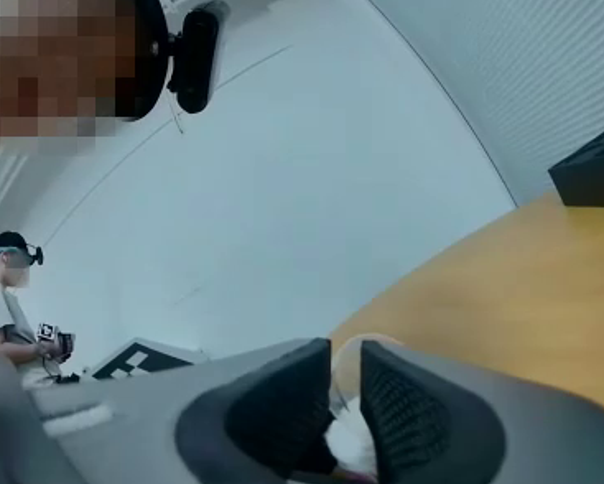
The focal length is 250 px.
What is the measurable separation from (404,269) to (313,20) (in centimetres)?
170.0

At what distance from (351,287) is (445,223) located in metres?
0.606

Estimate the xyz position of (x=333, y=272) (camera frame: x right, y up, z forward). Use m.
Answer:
(0.163, -0.163, 1.303)

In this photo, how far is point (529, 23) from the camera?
0.346 m

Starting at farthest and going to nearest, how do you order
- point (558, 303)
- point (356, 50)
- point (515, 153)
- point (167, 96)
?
point (167, 96), point (356, 50), point (515, 153), point (558, 303)

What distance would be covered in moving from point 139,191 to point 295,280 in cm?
124.4

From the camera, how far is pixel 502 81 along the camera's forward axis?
0.573 metres

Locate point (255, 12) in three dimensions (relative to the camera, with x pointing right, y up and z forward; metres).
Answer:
(-0.410, 1.645, 1.388)

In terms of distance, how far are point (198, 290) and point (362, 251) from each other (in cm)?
100.5

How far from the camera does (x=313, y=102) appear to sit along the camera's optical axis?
1303 millimetres

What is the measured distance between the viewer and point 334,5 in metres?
1.254

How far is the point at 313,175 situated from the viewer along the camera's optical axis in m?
1.312

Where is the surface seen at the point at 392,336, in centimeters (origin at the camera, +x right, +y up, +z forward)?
(13.6, -15.0, 35.8)

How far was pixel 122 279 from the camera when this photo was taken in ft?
5.385

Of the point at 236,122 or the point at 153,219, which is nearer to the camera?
the point at 236,122

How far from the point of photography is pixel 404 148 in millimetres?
1191

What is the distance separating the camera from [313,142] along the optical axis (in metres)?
1.307

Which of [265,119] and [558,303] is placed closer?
[558,303]

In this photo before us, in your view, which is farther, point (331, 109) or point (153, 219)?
point (153, 219)

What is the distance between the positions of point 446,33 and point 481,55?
0.633 feet

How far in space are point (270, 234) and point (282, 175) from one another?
0.334 metres

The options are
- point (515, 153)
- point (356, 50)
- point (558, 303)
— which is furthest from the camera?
point (356, 50)

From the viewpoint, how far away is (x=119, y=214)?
5.373 ft
